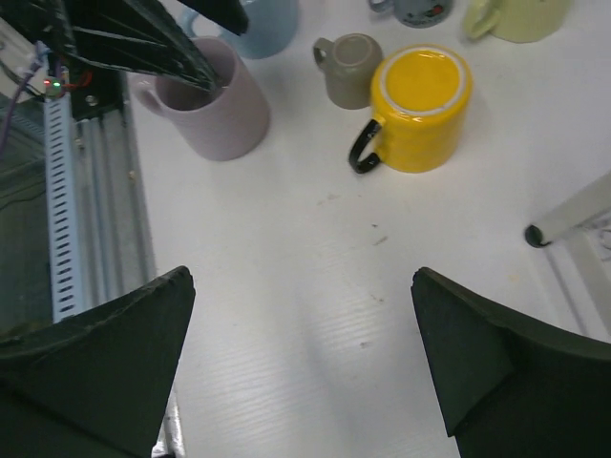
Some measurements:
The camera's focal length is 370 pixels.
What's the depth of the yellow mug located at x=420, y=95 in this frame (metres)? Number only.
0.31
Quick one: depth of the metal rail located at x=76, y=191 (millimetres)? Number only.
450
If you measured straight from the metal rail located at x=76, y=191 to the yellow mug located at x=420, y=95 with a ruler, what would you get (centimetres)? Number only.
41
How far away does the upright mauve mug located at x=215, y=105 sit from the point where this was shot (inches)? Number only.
13
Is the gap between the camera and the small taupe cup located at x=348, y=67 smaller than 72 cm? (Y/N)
Y
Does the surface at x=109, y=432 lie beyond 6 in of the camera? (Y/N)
N
